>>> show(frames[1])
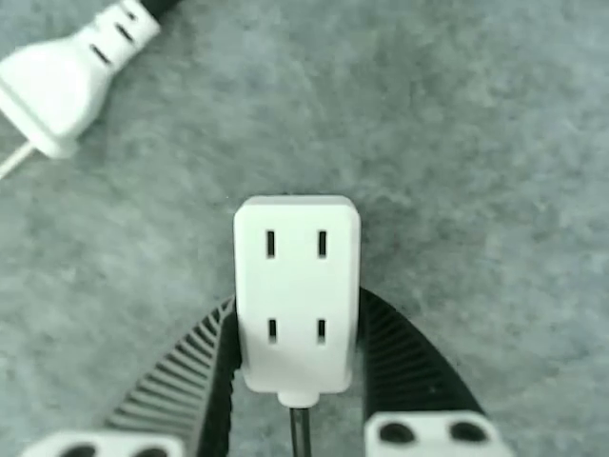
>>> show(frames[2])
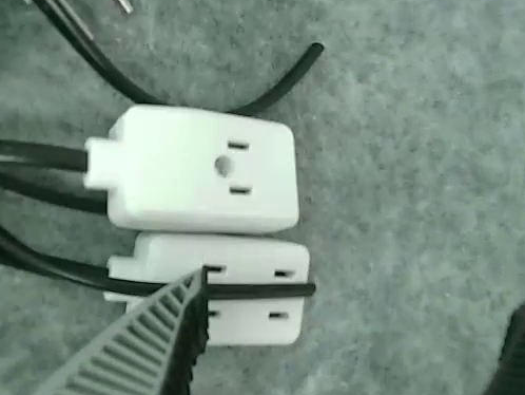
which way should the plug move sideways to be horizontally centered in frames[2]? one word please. right
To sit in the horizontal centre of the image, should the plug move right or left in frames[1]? right
